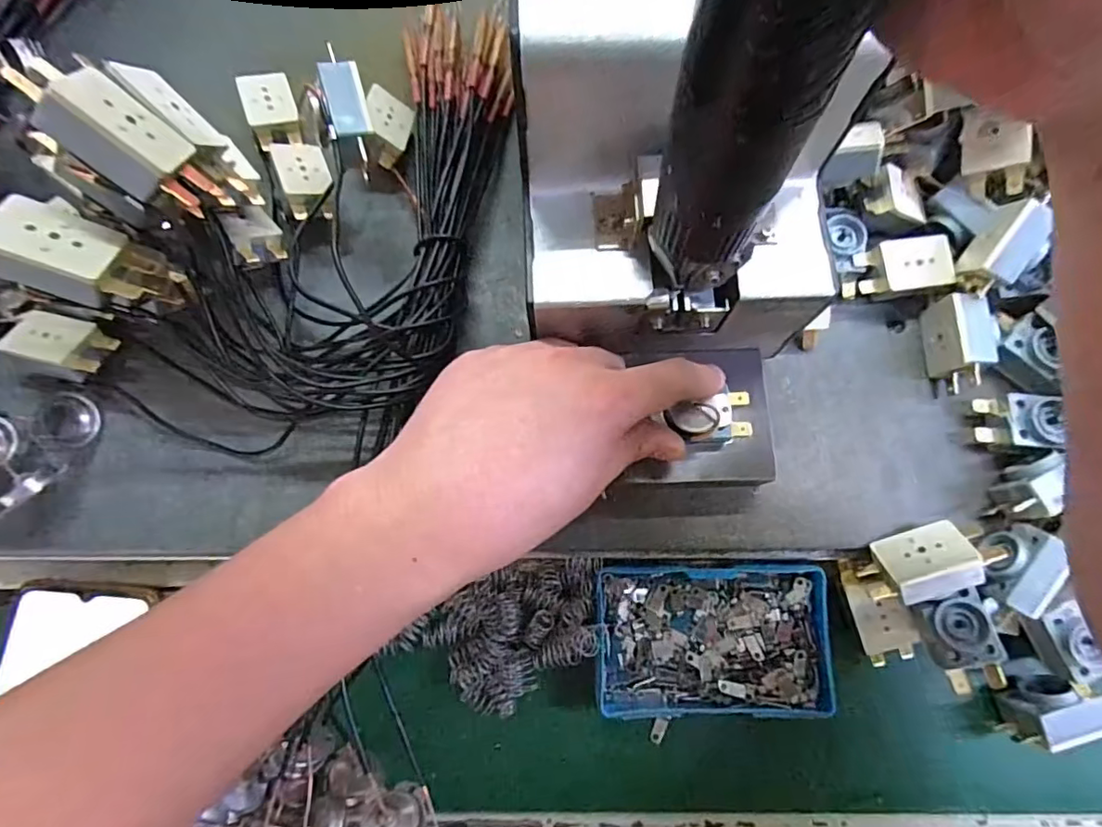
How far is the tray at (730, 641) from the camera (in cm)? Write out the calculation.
Opposite edges: (597, 642), (830, 641)
Real size: about 12.0 cm
Size in pixels = sqrt((830 - 597)^2 + (642 - 641)^2) = 233 px
Focal length: about 560 px
Distance = focal length * real size / size in pixels = 560 * 12.0 / 233 = 28.8 cm
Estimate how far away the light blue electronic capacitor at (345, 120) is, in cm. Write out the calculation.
Opposite edges: (332, 46), (364, 179)
Real size: about 6.4 cm
Size in pixels = sqrt((364 - 332)^2 + (179 - 46)^2) = 137 px
Distance = focal length * real size / size in pixels = 560 * 6.4 / 137 = 26.2 cm
